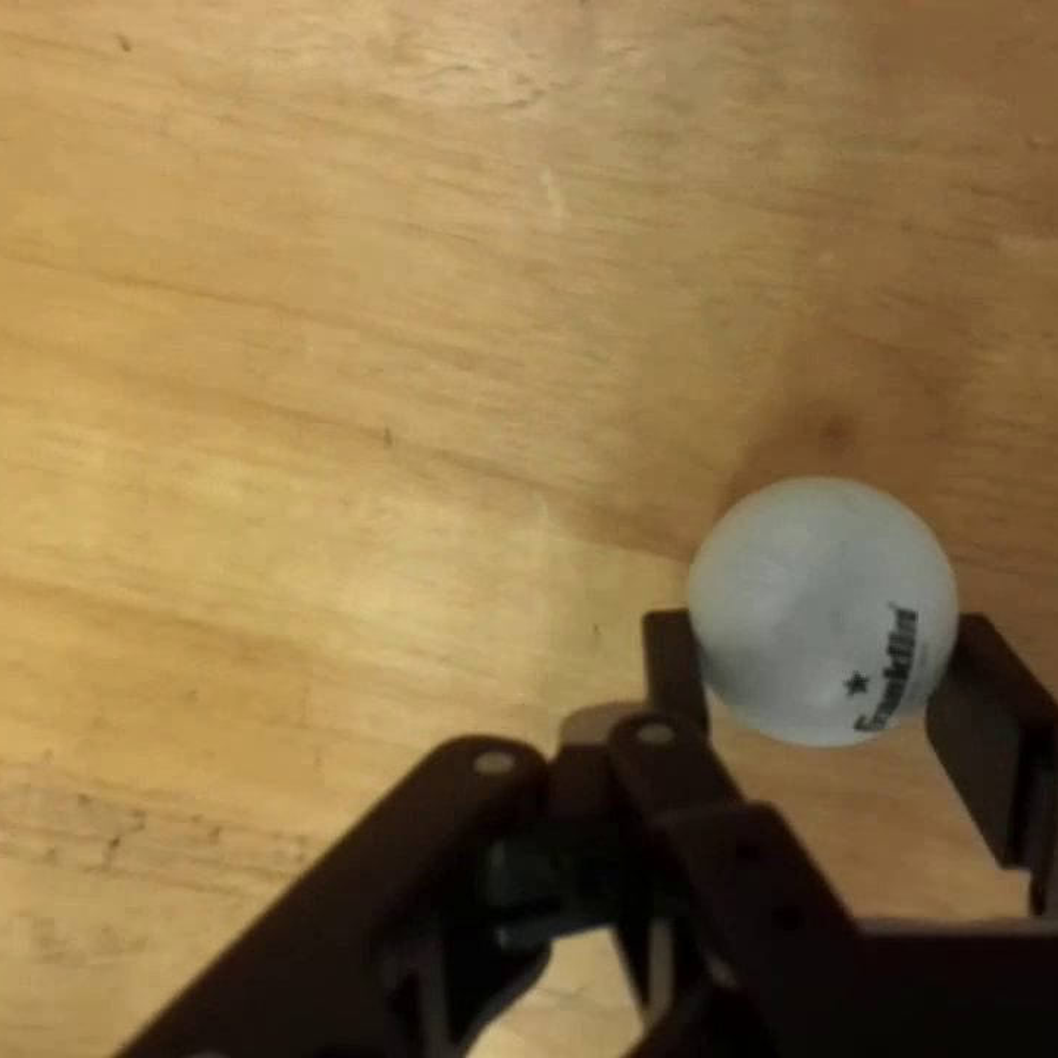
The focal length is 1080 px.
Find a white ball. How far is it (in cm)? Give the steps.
Location: (808, 588)
Endpoints: (689, 612), (958, 612)
Span in pixels = 958 - 689 = 269 px
Physical span ≈ 4.0 cm
Depth = focal length · physical span / span in pixels = 1080 · 4.0 / 269 = 16.1 cm
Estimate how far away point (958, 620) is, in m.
0.160
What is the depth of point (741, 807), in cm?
10.5
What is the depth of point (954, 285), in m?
0.204
